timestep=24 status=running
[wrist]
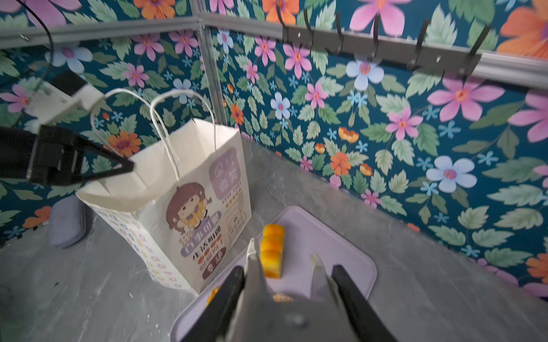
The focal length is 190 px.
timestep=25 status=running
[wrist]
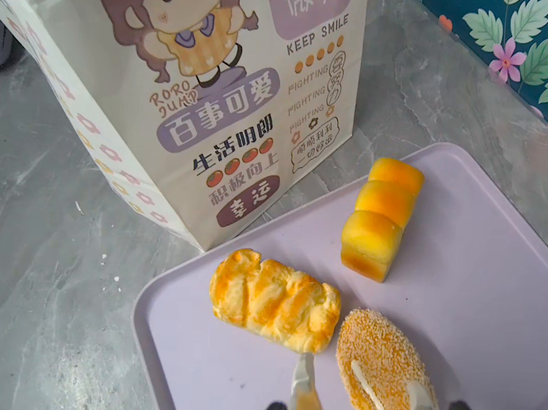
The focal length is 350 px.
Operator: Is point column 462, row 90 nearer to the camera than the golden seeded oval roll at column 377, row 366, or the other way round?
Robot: The golden seeded oval roll at column 377, row 366.
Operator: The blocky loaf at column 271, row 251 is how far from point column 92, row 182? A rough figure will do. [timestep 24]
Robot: ~32 cm.
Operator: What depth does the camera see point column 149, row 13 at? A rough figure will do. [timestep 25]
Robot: ~19 cm.
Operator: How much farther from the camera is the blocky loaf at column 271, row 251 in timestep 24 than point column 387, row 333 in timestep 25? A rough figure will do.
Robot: 14 cm.
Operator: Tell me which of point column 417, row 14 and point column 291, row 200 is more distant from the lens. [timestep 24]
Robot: Point column 291, row 200.
